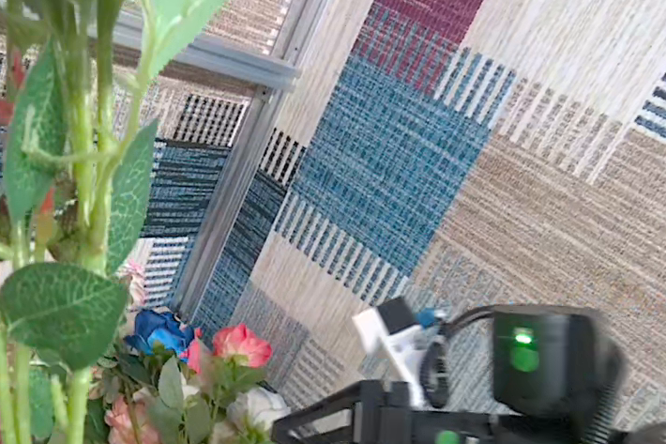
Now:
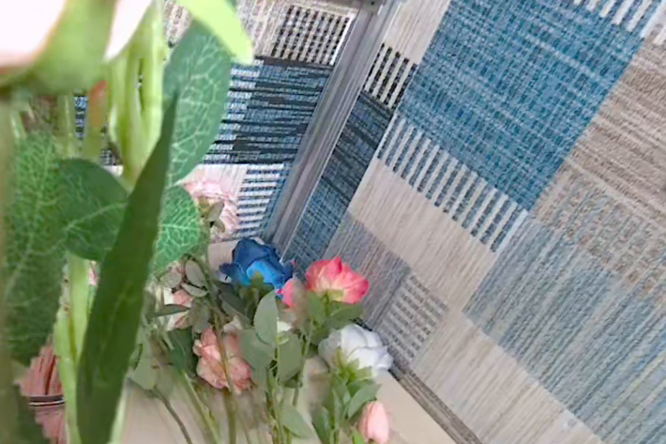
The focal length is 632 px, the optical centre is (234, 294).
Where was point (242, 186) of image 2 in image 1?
[149, 258]
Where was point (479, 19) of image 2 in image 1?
[357, 109]
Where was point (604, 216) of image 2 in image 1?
[471, 280]
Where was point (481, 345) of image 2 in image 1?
hidden
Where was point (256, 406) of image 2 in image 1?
out of view
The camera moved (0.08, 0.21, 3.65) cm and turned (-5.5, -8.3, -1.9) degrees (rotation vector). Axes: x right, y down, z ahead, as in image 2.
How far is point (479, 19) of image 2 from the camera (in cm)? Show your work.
Match in image 1: (357, 109)
Lens distortion: small, but non-square pixels can throw off triangulation
Depth by eye ≈ 73.2 cm
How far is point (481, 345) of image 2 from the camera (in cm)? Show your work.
Match in image 1: hidden, so can't triangulate
Depth by eye ≈ 78.9 cm
